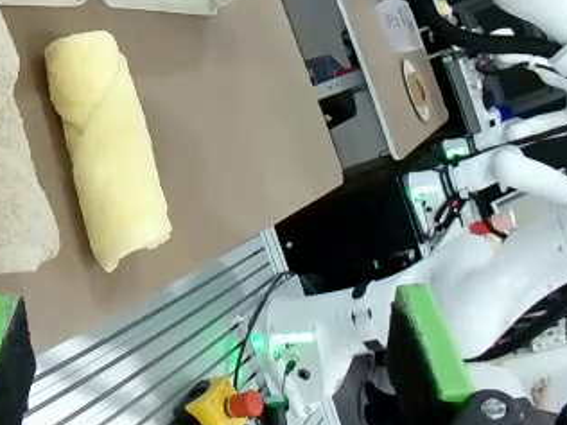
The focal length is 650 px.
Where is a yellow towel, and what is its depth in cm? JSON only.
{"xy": [88, 78], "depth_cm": 58.6}
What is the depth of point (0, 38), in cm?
47.9
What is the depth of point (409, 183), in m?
1.980
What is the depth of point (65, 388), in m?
0.690
